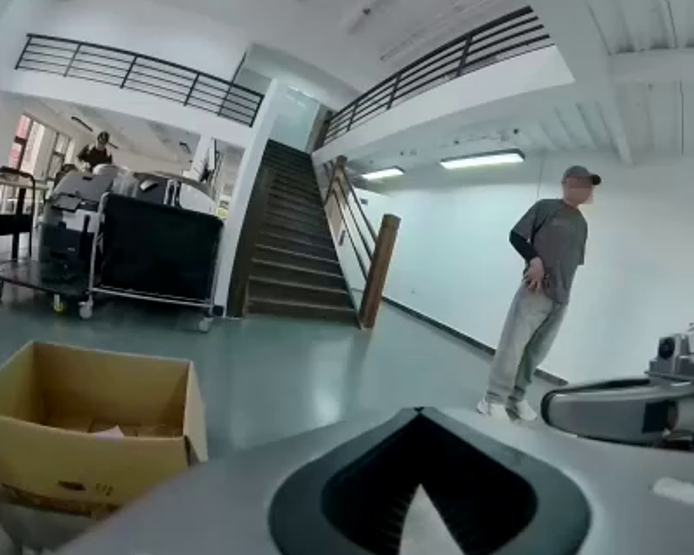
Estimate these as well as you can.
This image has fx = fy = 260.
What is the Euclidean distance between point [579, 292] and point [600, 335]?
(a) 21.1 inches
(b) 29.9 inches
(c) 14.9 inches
(a) 21.1 inches
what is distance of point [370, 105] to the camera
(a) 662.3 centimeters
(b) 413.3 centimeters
(b) 413.3 centimeters
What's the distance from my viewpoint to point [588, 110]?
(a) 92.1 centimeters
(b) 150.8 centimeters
(b) 150.8 centimeters
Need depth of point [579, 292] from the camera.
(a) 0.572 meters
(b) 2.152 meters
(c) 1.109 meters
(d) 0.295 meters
(b) 2.152 meters
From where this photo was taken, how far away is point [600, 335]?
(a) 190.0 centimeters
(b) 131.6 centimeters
(a) 190.0 centimeters
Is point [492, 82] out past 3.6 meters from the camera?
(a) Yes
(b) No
(b) No
